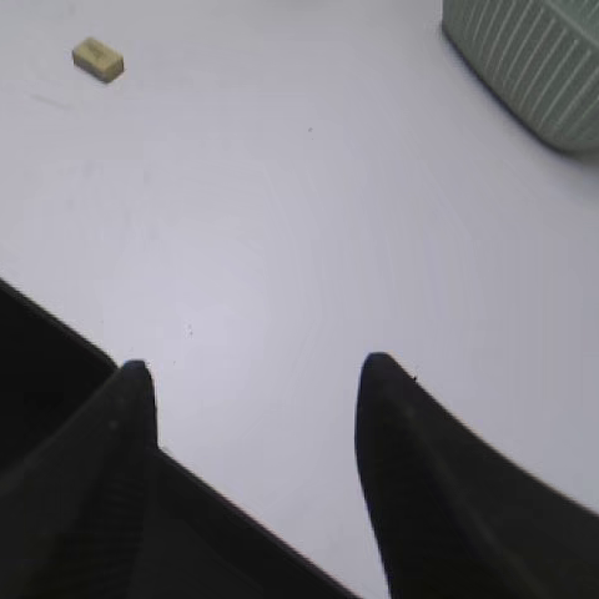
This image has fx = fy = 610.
Laterally, the small tan eraser at [92, 55] lies away from the gripper tips by 11.4 centimeters to the left.
Ignoring sideways offset, the small tan eraser at [92, 55] is ahead of the fingertips along the gripper's pointing direction by 37.8 centimeters.
